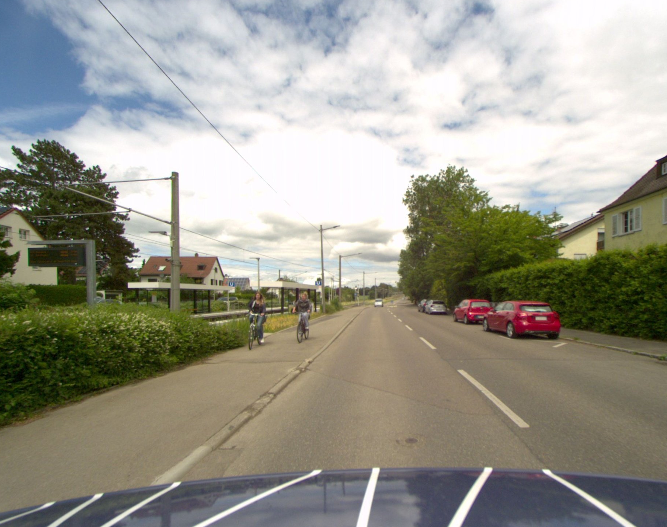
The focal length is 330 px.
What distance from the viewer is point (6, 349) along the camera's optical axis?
4771 mm

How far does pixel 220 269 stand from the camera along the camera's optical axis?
235ft

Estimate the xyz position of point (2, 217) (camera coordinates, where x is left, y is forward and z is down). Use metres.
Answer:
(29.20, 34.89, -3.71)

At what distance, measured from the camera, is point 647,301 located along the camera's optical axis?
943cm

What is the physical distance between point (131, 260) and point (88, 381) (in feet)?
173

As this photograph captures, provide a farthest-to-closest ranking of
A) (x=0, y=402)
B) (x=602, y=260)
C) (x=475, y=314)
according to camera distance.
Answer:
(x=475, y=314)
(x=602, y=260)
(x=0, y=402)

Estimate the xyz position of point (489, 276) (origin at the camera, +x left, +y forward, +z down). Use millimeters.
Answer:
(-13583, 27197, 1106)

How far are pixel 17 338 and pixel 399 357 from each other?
24.4 feet

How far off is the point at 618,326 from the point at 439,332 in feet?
22.7

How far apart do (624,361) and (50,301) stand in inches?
1603

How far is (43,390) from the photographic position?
5.16 meters

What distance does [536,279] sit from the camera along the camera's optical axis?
17.3 metres

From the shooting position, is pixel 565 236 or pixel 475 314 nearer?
pixel 475 314

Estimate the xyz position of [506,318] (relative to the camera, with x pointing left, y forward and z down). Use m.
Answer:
(-6.75, 11.91, 2.13)

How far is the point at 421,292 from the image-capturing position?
70.3 metres

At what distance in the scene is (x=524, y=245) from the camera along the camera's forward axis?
1006 inches

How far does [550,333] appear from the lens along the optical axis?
35.0ft

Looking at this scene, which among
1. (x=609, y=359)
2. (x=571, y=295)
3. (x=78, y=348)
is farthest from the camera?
(x=571, y=295)

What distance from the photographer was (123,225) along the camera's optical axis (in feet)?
166

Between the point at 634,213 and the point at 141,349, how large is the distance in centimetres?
2634

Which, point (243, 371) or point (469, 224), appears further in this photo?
point (469, 224)

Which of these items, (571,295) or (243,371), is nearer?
(243,371)

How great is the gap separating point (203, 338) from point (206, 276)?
58.5 metres
